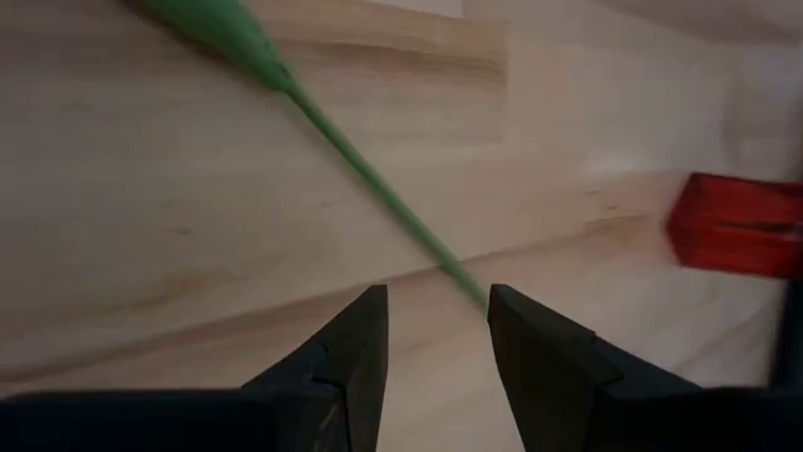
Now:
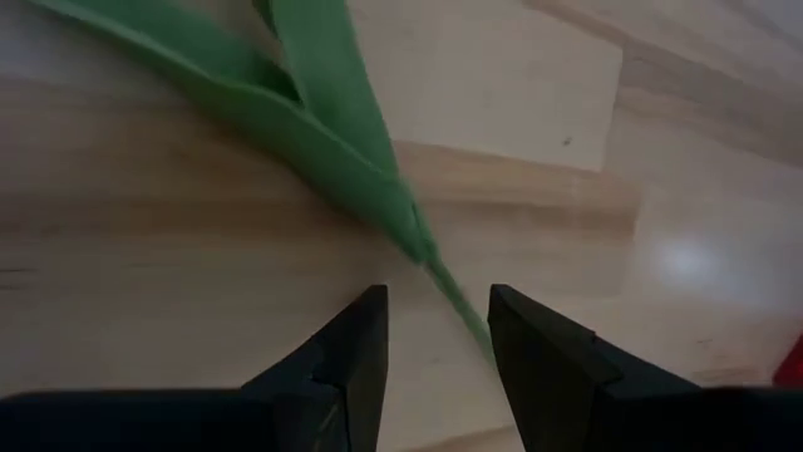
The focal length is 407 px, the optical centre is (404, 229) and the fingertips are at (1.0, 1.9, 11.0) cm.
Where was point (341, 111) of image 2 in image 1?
out of view
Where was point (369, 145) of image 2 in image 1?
out of view
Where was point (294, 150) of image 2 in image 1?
out of view
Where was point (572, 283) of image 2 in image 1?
[452, 131]
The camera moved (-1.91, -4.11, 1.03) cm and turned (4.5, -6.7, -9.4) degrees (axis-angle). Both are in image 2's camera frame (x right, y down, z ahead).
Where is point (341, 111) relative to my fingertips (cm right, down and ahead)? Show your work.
Match in image 1: out of view, so can't triangulate
Depth by eye ≈ 9.0 cm
Right of the camera = (x − centre x) × depth ÷ focal length = (341 − 404) × 9.0 ÷ 407 = -1.4 cm
Down from the camera = (y − centre y) × depth ÷ focal length = (111 − 229) × 9.0 ÷ 407 = -2.6 cm
Offset = (right, down, depth) − fingertips = (-1.4, -2.6, 9.0) − (1.0, 1.9, 11.0) = (-2.4, -4.5, -2.0) cm
If I closed now, would that point be between the fingertips? no
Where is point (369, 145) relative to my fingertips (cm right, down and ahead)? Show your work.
Match in image 1: out of view, so can't triangulate
Depth by eye ≈ 9.4 cm
Right of the camera = (x − centre x) × depth ÷ focal length = (369 − 404) × 9.4 ÷ 407 = -0.8 cm
Down from the camera = (y − centre y) × depth ÷ focal length = (145 − 229) × 9.4 ÷ 407 = -1.9 cm
Offset = (right, down, depth) − fingertips = (-0.8, -1.9, 9.4) − (1.0, 1.9, 11.0) = (-1.8, -3.8, -1.6) cm
If I closed now, would that point be between the fingertips? no
